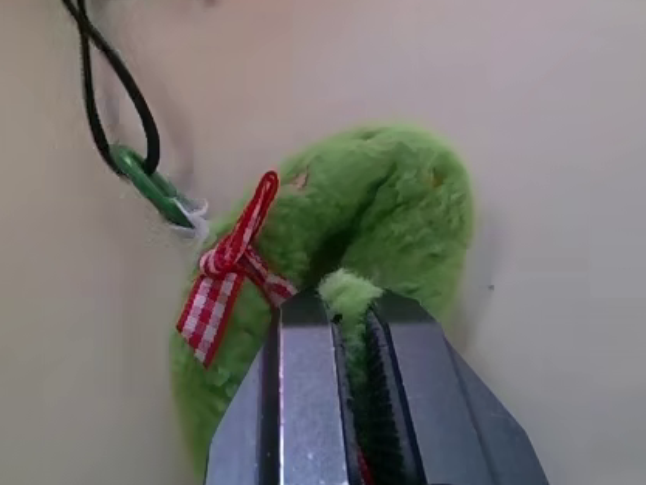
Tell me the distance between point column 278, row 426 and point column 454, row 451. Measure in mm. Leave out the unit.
19
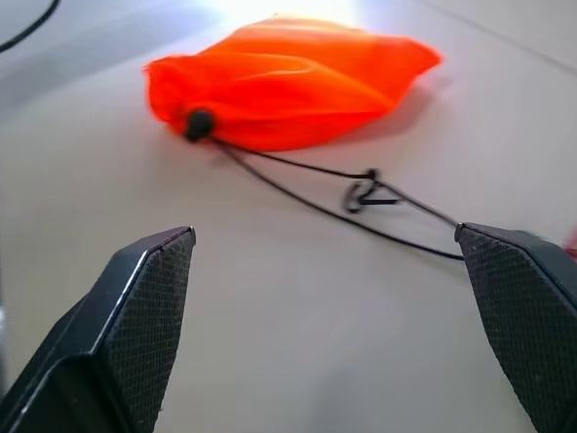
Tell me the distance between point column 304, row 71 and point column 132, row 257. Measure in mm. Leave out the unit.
207
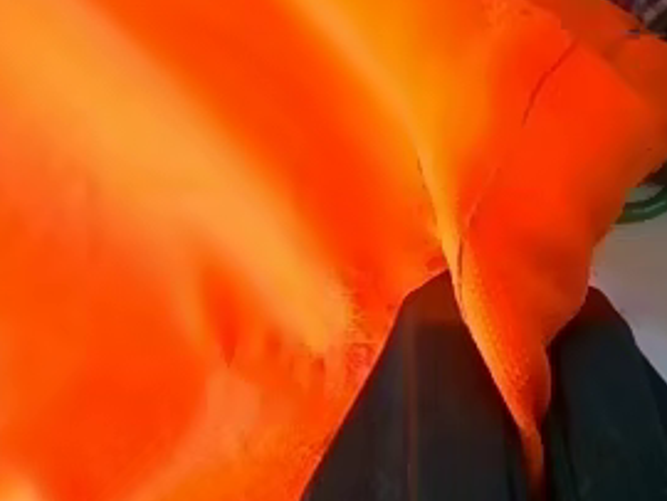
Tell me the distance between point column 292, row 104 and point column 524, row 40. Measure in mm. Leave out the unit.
34
